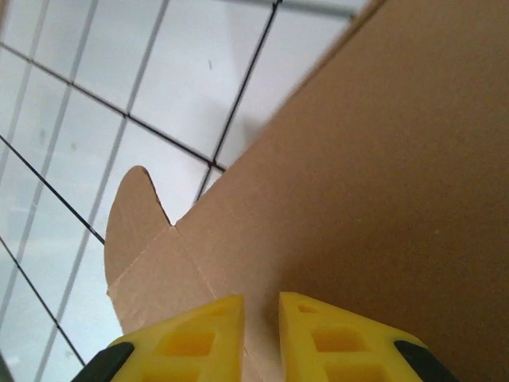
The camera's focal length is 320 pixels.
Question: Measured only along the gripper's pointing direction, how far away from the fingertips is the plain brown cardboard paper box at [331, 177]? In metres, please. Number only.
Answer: 0.021

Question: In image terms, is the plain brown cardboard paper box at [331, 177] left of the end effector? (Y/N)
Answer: N.

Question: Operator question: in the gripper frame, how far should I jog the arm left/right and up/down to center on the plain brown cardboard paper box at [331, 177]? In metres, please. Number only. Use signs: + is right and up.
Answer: 0.021, 0.034

